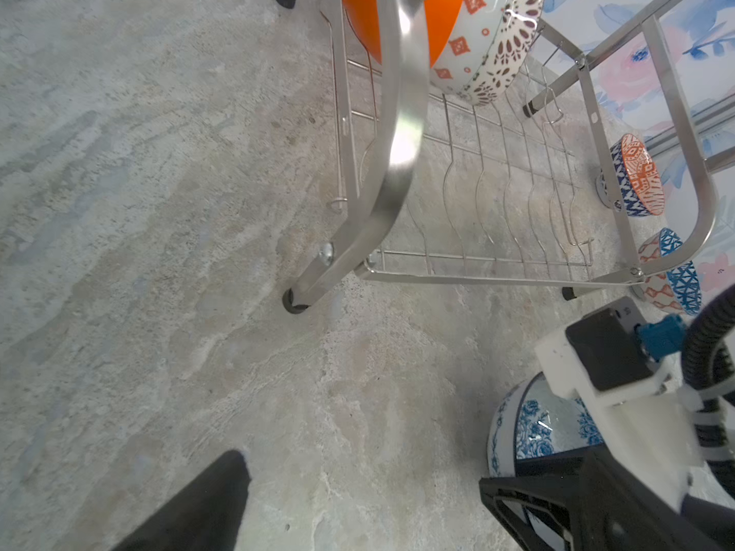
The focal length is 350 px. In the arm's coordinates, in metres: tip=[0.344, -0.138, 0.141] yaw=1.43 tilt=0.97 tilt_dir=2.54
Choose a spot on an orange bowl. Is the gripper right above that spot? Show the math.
Orange bowl: at (441, 5)
Going straight down, the gripper lands at: (283, 440)
Gap right in the picture ≈ 0.028 m
Gap up in the picture ≈ 0.211 m
Picture right, in the arm's axes = (cos(yaw), sin(yaw)) = (cos(1.43), sin(1.43)) = (0.140, 0.990)
Picture up, in the arm's axes = (-sin(yaw), cos(yaw)) = (-0.990, 0.140)
Move = gap right × picture right + gap up × picture up = 0.028 × (0.140, 0.990) + 0.211 × (-0.990, 0.140) = (-0.205, 0.057) m
Goal = tip + move = (0.344, -0.138) + (-0.205, 0.057) = (0.139, -0.081) m
Length of the move = √((-0.205)² + 0.057²) = 0.213 m
Lined up (within 0.02 m)? 0.213 ≥ 0.02, so no
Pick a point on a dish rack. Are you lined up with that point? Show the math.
Dish rack: at (503, 230)
Going straight down, the gripper lands at: (283, 440)
Gap right in the picture ≈ 0.201 m
Gap up in the picture ≈ 0.179 m
Picture right, in the arm's axes = (cos(yaw), sin(yaw)) = (cos(1.43), sin(1.43)) = (0.140, 0.990)
Picture up, in the arm's axes = (-sin(yaw), cos(yaw)) = (-0.990, 0.140)
Move = gap right × picture right + gap up × picture up = 0.201 × (0.140, 0.990) + 0.179 × (-0.990, 0.140) = (-0.149, 0.224) m
Goal = tip + move = (0.344, -0.138) + (-0.149, 0.224) = (0.195, 0.086) m
Length of the move = √((-0.149)² + 0.224²) = 0.269 m
Lined up (within 0.02 m)? 0.269 ≥ 0.02, so no
